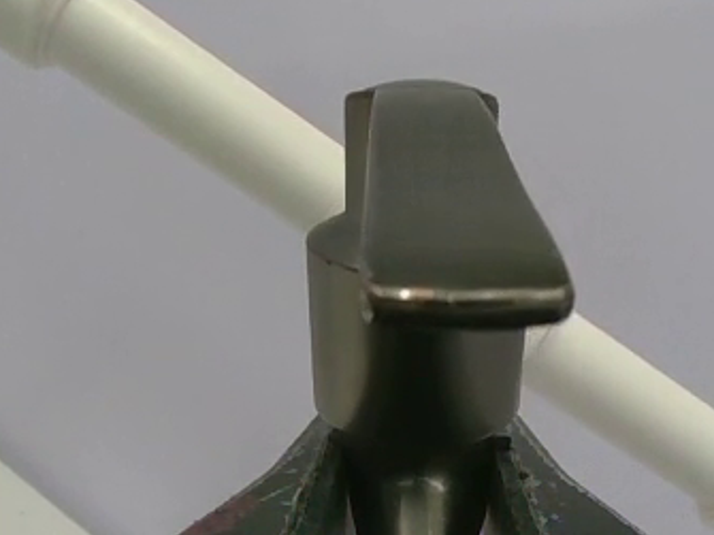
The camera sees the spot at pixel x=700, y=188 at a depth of 20.2 in.
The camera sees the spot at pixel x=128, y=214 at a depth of 25.3 in.
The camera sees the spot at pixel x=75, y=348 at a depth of 26.1 in.
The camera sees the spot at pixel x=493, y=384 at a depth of 4.4 in.
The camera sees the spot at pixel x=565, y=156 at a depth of 21.2 in.
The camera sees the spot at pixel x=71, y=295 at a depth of 26.0 in.
